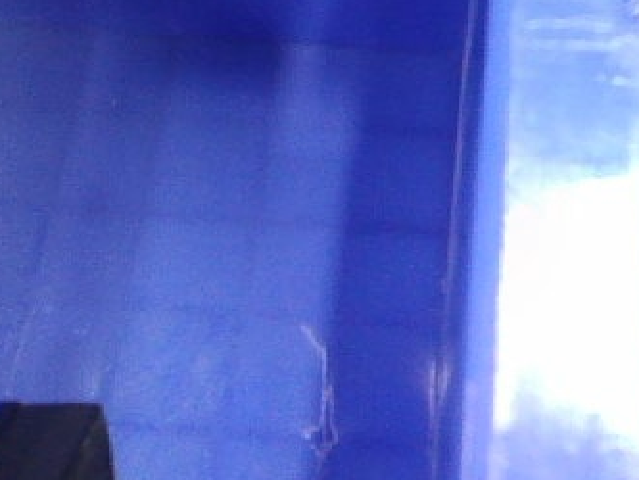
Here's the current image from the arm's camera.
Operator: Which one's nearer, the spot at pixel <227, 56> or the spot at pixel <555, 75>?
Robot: The spot at pixel <555, 75>, by the look of it.
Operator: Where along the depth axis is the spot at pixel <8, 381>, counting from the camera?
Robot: 28.2 cm.
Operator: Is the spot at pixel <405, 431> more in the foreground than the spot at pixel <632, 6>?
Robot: no
